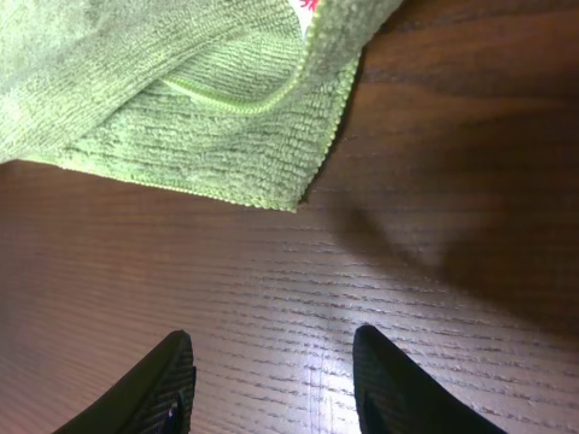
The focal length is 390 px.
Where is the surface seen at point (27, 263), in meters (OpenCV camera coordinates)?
(-0.159, 0.028, 0.226)

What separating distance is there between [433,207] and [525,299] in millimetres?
33

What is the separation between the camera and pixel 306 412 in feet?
0.46

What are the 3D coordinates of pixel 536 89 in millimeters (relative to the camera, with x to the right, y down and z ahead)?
(62, -32, 101)

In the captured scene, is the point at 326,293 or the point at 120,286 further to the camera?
the point at 120,286

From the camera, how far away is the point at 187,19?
0.12 meters

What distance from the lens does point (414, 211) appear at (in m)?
0.12

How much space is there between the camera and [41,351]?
0.22 metres

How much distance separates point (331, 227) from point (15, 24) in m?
0.19

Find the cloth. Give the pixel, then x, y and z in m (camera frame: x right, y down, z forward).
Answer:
(124, 98), at (-0.064, -0.047, 0.149)

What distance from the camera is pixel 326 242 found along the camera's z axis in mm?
131

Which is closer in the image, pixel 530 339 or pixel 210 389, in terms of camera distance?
pixel 530 339

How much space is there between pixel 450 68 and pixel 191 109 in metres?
0.09

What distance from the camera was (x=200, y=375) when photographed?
0.533ft

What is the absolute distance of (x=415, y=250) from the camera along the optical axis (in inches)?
4.64

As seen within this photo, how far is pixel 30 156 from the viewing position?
0.20m

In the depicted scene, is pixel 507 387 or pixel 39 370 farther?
pixel 39 370

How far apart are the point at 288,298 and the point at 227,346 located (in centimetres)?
3.7
